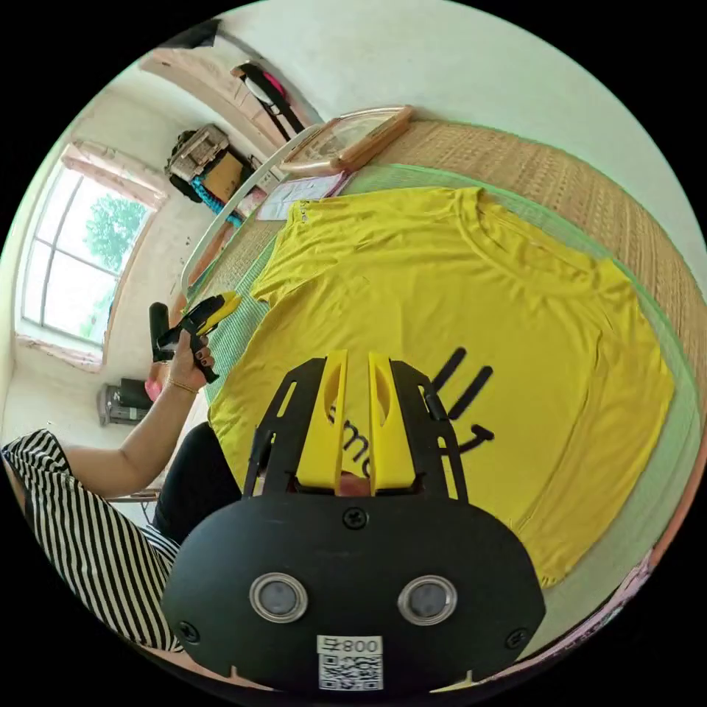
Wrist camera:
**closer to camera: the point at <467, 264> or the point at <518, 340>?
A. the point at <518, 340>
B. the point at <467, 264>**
A.

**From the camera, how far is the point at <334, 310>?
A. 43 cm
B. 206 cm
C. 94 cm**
A.

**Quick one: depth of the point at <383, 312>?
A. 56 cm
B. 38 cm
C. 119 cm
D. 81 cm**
B.

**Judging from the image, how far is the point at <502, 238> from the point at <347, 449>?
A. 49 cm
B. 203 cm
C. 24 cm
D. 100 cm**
A.

